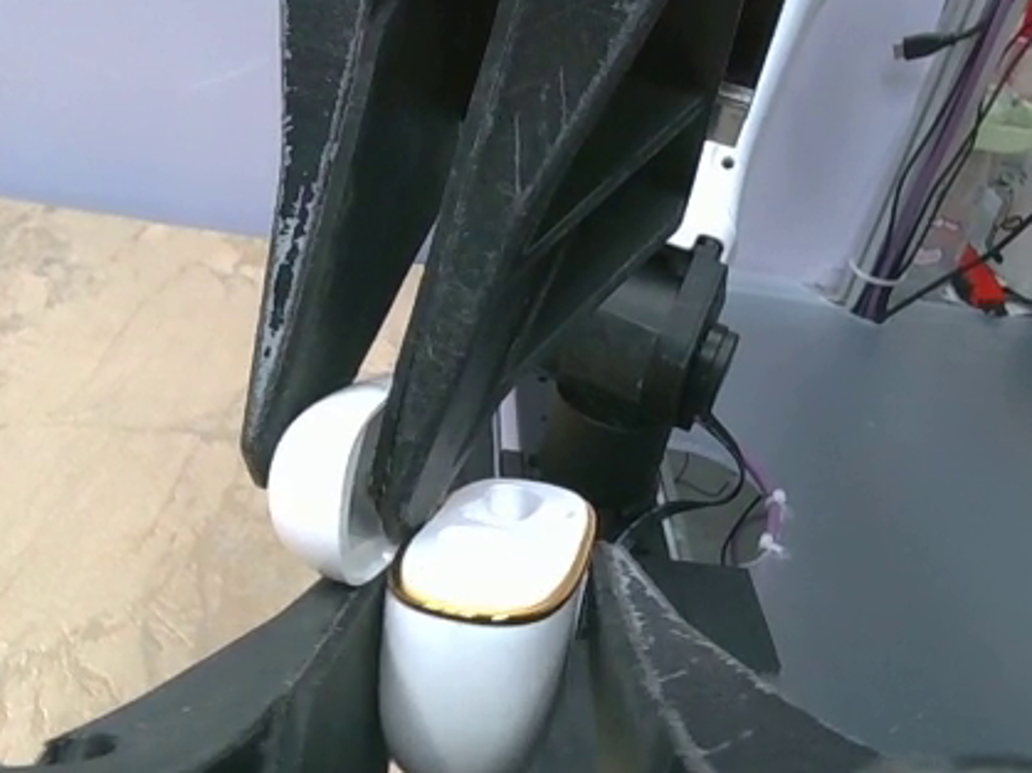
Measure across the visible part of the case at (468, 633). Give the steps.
Physical size ≈ 2.3 cm
Opposite edges: (383, 615), (566, 654)
Size in the image = √((566 - 383)² + (654 - 615)²) = 187 px
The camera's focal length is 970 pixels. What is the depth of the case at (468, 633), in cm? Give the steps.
Depth = focal length · physical size / size in the image = 970 · 2.3 / 187 = 11.9 cm
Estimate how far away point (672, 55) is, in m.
0.139
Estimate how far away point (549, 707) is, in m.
0.120
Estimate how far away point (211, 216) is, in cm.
70.2
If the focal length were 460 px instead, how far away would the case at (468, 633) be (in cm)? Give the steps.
Depth = focal length · physical size / size in the image = 460 · 2.3 / 187 = 5.7 cm
